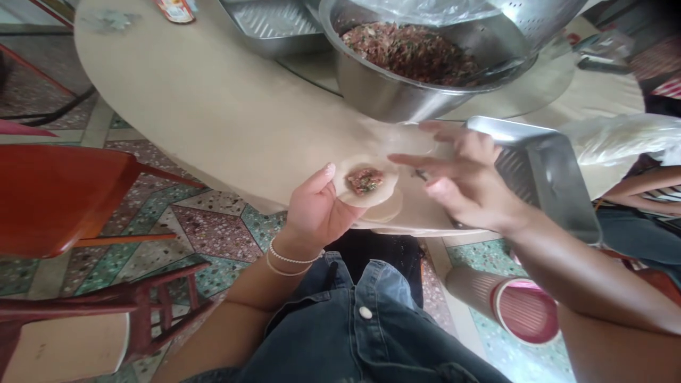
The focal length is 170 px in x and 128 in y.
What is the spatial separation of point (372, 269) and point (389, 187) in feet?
0.884

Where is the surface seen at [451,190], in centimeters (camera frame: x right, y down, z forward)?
(8.4, 0.1, 12.7)

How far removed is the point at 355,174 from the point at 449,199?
96mm

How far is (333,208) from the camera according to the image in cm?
18.4

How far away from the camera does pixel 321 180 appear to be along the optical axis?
0.536 ft

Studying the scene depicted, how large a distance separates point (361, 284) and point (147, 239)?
1209mm

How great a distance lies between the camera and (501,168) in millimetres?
312

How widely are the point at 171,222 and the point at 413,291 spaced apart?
1.204 metres

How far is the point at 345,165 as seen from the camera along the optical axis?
0.191 m

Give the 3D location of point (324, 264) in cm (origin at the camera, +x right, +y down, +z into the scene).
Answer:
(-3.2, 20.2, 34.0)

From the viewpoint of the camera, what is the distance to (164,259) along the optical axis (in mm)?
855

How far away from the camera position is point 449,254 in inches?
39.95

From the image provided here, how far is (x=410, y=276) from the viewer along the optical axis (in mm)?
394

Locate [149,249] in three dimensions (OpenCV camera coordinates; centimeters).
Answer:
(-97.9, 40.4, 85.5)

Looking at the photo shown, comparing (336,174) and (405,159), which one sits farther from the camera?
(336,174)

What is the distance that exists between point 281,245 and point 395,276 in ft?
0.993

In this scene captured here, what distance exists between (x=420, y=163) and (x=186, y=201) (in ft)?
4.056

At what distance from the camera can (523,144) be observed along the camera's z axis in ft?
1.078

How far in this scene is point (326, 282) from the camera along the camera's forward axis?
30.8 cm
